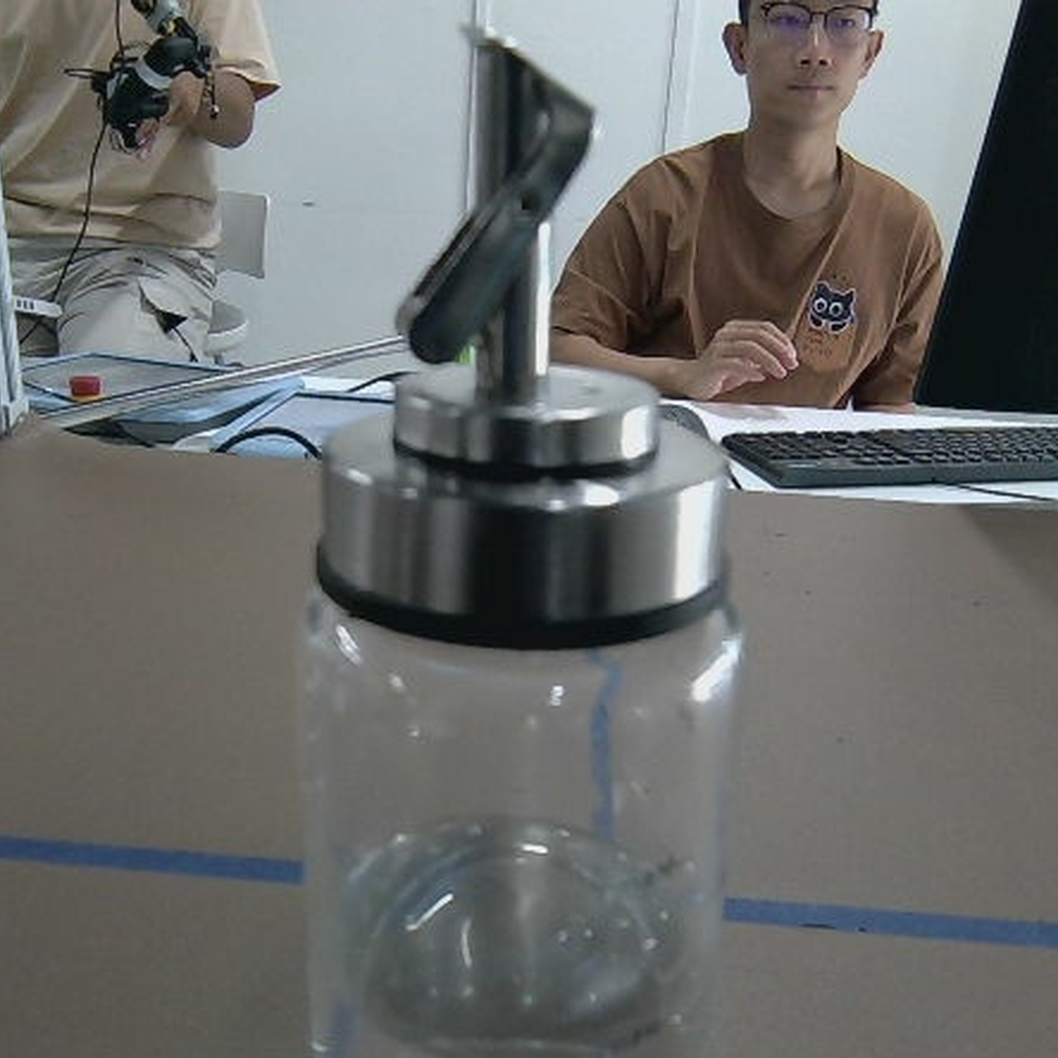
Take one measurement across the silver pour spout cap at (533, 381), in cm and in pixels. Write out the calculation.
Real span ≈ 6.1 cm
Edges: (515, 647), (554, 84)
Apparent span = √((554 − 515)² + (647 − 84)²) = 564 px
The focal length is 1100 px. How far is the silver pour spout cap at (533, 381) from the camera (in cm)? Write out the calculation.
Distance = focal length × real span / apparent span = 1100 × 6.1 / 564 = 11.9 cm
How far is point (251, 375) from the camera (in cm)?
109.1
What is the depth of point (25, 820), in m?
0.33
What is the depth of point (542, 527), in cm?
11.7
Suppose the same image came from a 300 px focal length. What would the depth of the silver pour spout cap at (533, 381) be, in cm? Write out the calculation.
Distance = focal length × real span / apparent span = 300 × 6.1 / 564 = 3.2 cm
